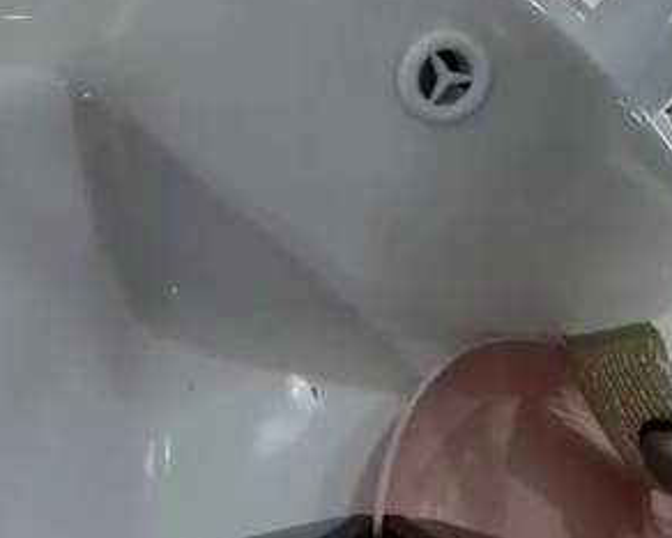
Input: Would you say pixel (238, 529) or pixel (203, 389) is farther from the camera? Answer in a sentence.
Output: My answer is pixel (203, 389).
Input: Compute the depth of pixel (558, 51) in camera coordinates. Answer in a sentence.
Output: It's roughly 9.6 cm from the lens.
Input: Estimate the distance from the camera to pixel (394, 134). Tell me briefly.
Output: Around 10.8 cm.
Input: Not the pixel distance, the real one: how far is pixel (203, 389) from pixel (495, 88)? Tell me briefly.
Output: approx 14.1 cm
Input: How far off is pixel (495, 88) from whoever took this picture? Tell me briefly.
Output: About 10.2 cm.
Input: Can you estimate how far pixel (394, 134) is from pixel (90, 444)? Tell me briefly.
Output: approx 13.3 cm
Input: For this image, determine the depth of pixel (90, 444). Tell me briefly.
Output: Roughly 8.7 cm.
